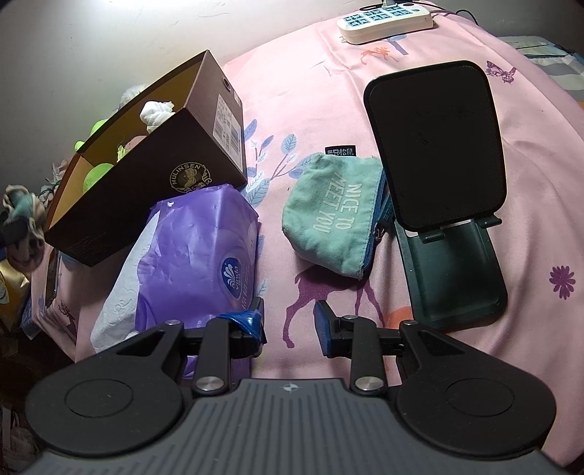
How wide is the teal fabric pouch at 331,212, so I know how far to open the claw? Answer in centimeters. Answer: I'd estimate 7.1 cm.
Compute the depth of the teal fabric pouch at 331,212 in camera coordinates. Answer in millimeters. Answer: It's 212 mm away.
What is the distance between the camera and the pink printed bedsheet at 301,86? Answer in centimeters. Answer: Roughly 35.0 cm.
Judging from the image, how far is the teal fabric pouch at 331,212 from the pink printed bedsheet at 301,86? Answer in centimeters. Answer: 24.1 cm or so.
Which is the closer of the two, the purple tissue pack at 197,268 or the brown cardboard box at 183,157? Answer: I'd say the purple tissue pack.
